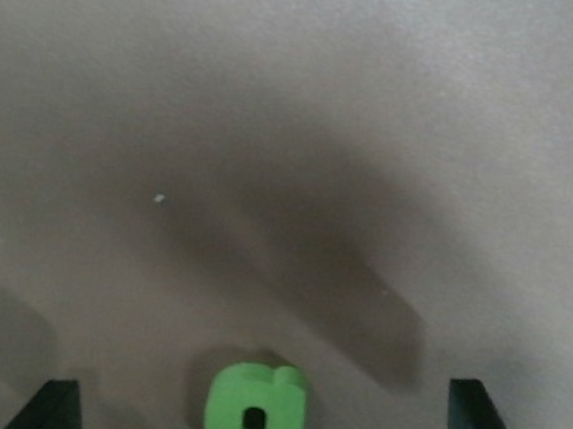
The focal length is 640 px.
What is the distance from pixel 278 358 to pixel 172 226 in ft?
0.137

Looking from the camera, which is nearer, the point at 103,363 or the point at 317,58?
the point at 317,58

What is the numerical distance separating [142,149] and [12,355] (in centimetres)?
6.2

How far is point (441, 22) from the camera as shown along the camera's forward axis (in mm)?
137

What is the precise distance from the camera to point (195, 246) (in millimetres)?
153

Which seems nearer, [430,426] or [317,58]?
[317,58]

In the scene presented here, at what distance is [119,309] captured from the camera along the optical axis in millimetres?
158

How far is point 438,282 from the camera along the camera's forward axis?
0.506ft

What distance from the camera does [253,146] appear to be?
14.6 cm

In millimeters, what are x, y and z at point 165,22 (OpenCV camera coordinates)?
(-26, -42, 138)

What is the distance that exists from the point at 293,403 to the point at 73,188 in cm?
7.2

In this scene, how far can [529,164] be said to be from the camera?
146mm

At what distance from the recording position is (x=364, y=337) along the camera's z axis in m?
0.159

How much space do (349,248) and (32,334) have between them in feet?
0.261

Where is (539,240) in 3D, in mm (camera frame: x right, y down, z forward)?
(60, 6, 151)

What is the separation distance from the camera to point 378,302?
0.156 metres

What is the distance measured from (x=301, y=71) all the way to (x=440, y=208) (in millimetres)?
45

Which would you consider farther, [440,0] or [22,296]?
[22,296]

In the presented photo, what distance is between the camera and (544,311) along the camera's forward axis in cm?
15.6

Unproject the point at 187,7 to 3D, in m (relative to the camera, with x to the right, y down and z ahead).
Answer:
(-0.022, -0.045, 0.137)

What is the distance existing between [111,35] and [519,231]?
10.4 centimetres
